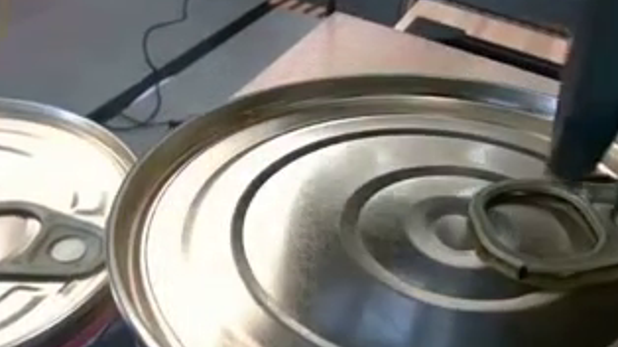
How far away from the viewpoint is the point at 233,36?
2.569 metres

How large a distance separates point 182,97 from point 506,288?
2.193 metres

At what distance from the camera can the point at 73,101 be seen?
6.999ft

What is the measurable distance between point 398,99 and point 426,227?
0.104 feet

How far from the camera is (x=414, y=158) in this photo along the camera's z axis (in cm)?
9.9

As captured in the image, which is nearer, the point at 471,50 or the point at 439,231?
the point at 439,231

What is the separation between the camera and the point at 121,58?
7.775 ft

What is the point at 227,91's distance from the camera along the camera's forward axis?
2.255 metres

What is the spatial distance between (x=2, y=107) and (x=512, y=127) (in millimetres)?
124

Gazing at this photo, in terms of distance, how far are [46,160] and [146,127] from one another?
1958 mm

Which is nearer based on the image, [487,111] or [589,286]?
[589,286]

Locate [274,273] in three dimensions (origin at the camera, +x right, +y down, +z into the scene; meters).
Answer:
(-0.004, 0.012, 0.078)

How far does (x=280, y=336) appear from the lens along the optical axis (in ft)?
0.230

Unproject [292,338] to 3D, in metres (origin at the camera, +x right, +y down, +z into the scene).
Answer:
(-0.002, 0.018, 0.070)

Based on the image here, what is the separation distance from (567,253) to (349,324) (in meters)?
0.031

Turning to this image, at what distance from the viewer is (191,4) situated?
108.12 inches

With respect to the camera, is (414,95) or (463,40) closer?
(414,95)

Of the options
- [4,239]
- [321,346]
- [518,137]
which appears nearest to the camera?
[321,346]

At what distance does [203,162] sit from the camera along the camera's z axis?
9.5 cm

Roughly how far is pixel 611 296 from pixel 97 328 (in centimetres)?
9.8

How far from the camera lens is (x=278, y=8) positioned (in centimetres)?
281.1

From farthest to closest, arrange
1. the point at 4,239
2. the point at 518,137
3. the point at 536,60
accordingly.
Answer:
the point at 536,60, the point at 4,239, the point at 518,137

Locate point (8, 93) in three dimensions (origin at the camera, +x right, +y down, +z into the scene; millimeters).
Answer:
(-949, -248, 2147)
